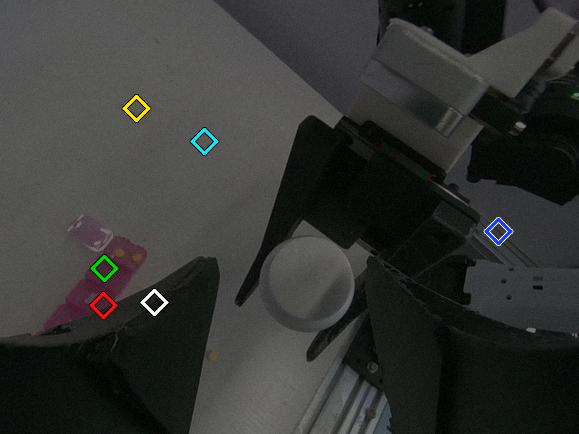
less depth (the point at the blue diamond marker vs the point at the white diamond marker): The point at the white diamond marker
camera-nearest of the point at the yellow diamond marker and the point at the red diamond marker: The point at the red diamond marker
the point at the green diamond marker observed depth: 36.8 centimetres
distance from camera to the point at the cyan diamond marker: 50.6 centimetres
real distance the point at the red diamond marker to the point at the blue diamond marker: 67.4 centimetres
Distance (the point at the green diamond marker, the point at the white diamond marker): 32.0 centimetres
